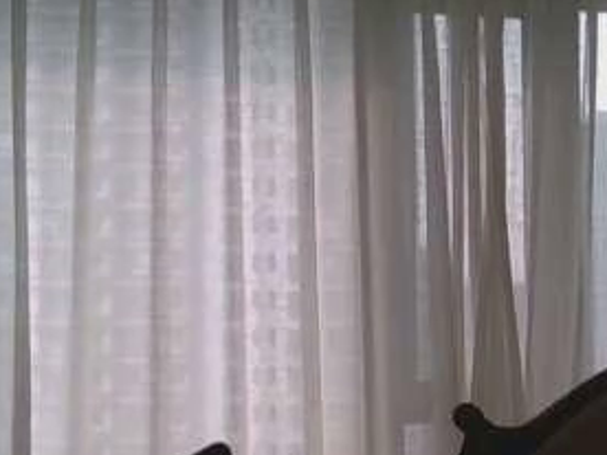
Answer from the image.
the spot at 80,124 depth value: 250 cm
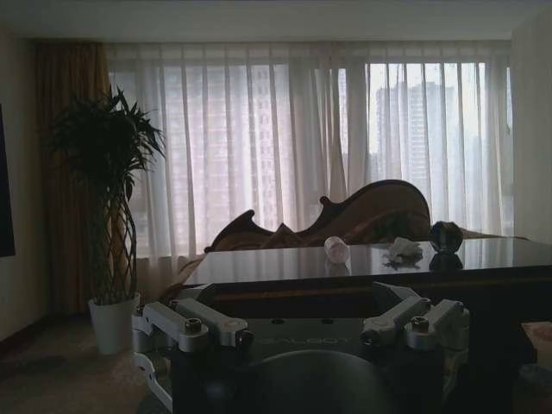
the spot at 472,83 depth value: 319 cm
